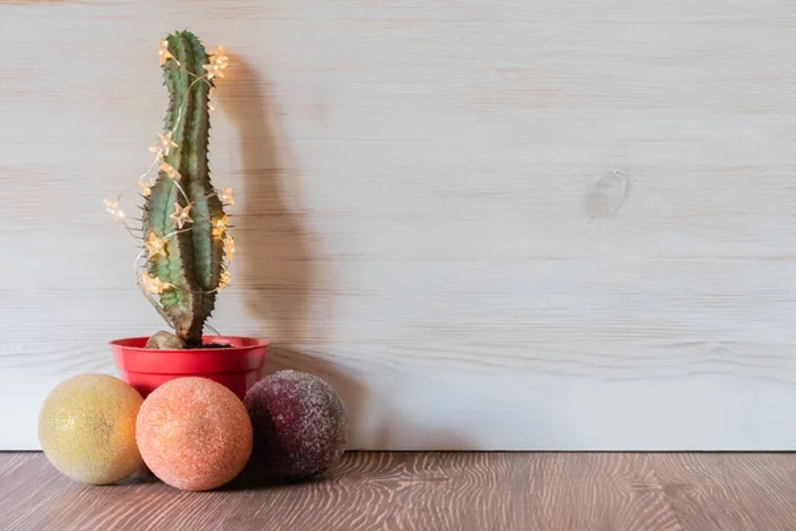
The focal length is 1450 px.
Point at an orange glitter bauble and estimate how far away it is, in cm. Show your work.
Location: (194, 433)
Endpoints: (142, 405), (246, 462)
Size in pixels = sqrt((246 - 142)^2 + (462 - 405)^2) = 119 px
Actual size: about 7.7 cm
Depth = focal length * actual size / size in pixels = 1450 * 7.7 / 119 = 93.8 cm
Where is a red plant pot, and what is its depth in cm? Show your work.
Location: (191, 363)
Endpoints: (116, 363), (264, 361)
Size in pixels = sqrt((264 - 116)^2 + (363 - 361)^2) = 148 px
Actual size: about 10.6 cm
Depth = focal length * actual size / size in pixels = 1450 * 10.6 / 148 = 103.9 cm
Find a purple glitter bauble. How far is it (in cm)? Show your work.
Location: (296, 425)
Endpoints: (285, 371), (304, 478)
Size in pixels = sqrt((304 - 285)^2 + (478 - 371)^2) = 109 px
Actual size: about 7.4 cm
Depth = focal length * actual size / size in pixels = 1450 * 7.4 / 109 = 98.4 cm
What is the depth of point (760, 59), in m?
1.092
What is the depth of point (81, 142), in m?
1.107
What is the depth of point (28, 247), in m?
1.111
